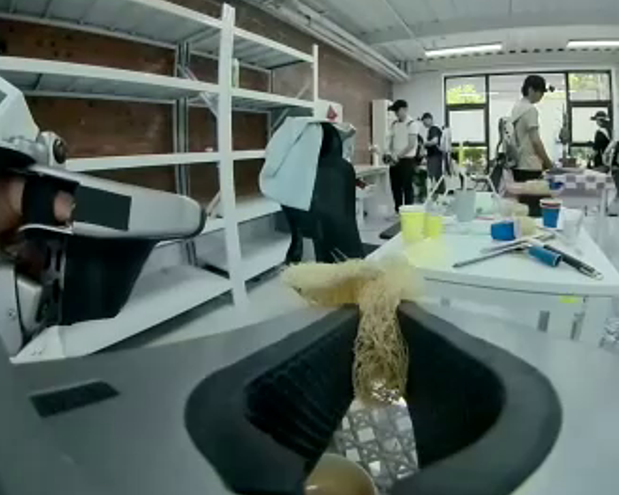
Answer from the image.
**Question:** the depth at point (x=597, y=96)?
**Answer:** About 2.706m.

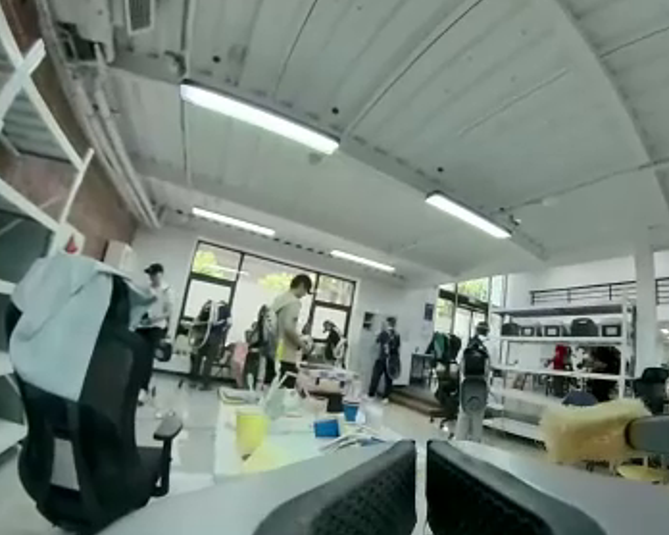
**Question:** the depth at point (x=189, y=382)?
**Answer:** About 4.622m.

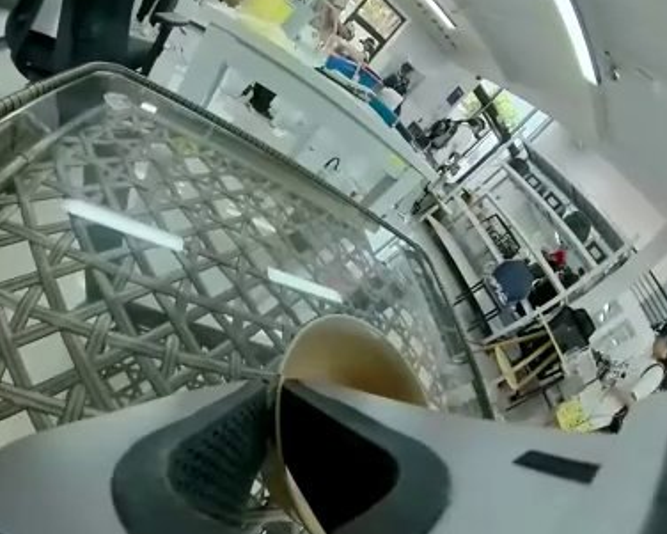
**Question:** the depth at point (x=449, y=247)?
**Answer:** About 3.702m.

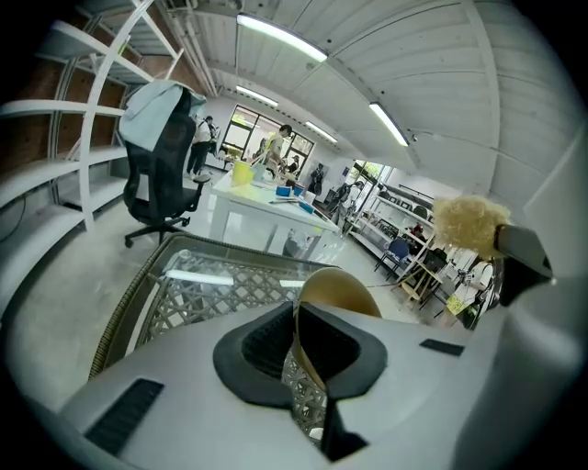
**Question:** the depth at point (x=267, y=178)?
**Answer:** About 0.954m.

